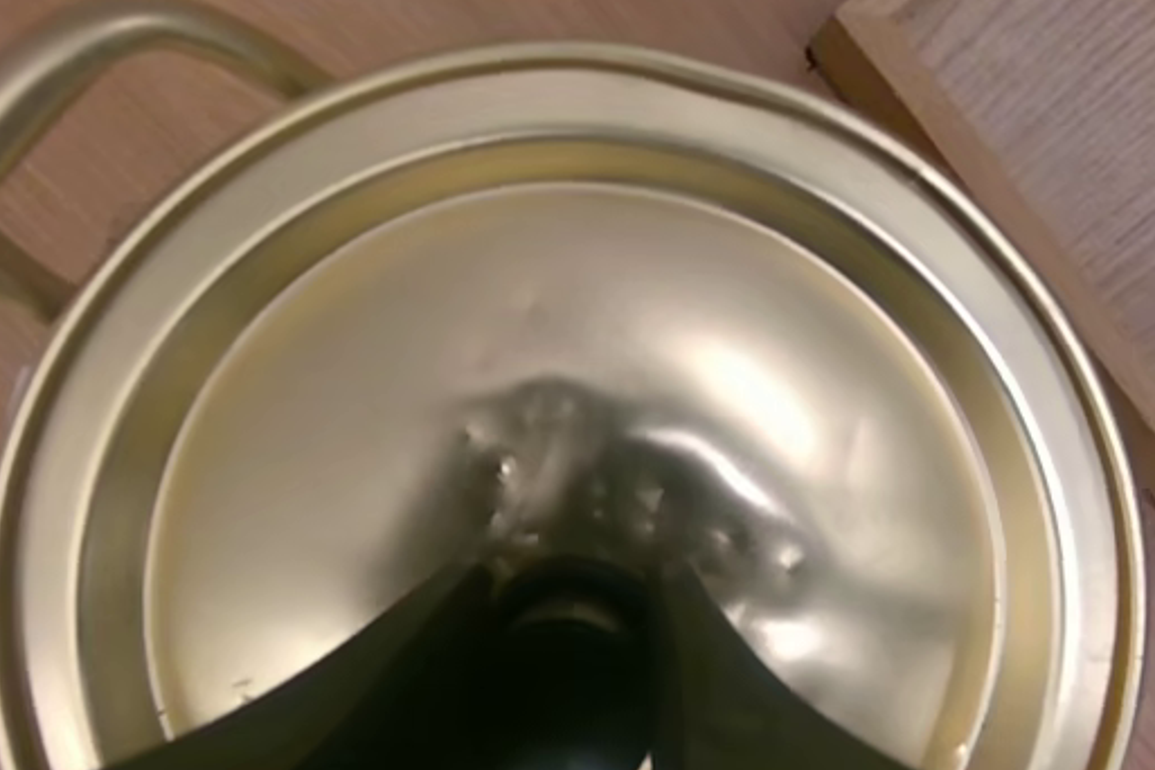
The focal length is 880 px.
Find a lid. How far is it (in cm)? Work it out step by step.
Location: (518, 302)
Opposite edges: (28, 395), (1128, 485)
Apparent size = sqrt((1128 - 28)**2 + (485 - 395)**2) = 1104 px
True size ~ 15.7 cm
Distance = focal length * true size / apparent size = 880 * 15.7 / 1104 = 12.5 cm
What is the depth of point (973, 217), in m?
0.122
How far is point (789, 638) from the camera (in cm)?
13.6
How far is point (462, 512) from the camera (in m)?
0.132
